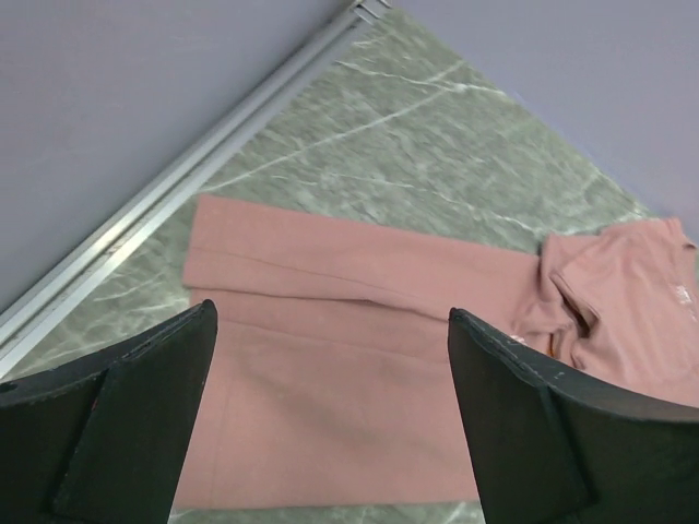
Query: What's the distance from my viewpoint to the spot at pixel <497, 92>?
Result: 547 mm
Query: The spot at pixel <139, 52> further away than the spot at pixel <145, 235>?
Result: no
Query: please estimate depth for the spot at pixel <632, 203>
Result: 555 mm
